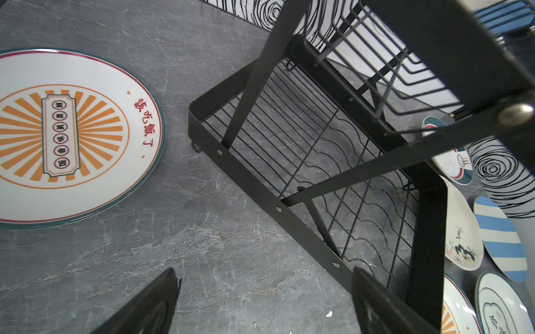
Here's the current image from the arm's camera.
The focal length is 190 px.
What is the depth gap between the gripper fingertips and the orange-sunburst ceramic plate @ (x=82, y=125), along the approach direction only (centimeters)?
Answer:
Something like 16 cm.
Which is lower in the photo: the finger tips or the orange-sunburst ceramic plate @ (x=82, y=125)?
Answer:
The finger tips are lower in the photo.
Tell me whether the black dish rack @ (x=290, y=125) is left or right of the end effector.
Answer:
Pretty sure it's right.
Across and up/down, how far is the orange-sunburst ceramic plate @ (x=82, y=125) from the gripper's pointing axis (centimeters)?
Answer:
The gripper should go 22 cm left and 3 cm up.
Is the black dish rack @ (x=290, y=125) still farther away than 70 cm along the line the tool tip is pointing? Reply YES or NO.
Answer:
NO.
